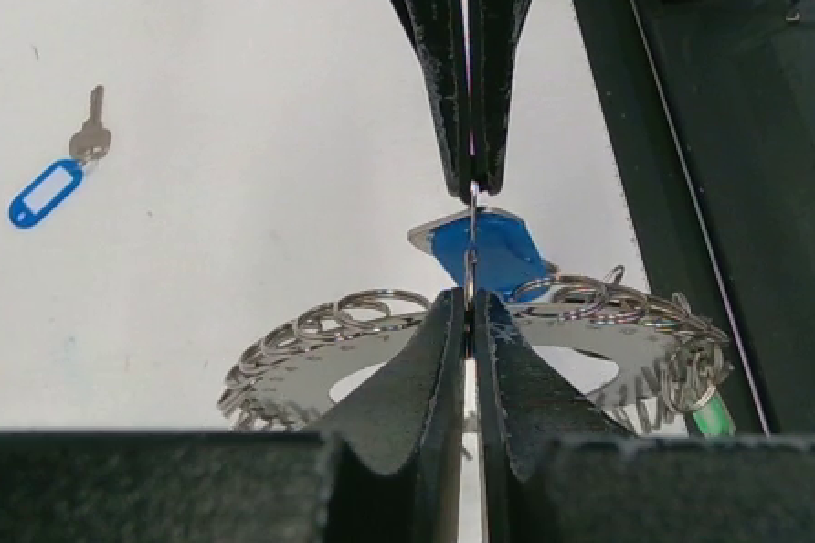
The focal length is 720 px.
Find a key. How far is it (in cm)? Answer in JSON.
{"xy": [90, 145], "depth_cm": 42.6}
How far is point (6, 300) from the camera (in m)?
0.390
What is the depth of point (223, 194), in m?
0.400
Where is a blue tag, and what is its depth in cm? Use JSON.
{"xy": [61, 178], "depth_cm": 41.9}
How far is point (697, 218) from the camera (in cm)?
36.3
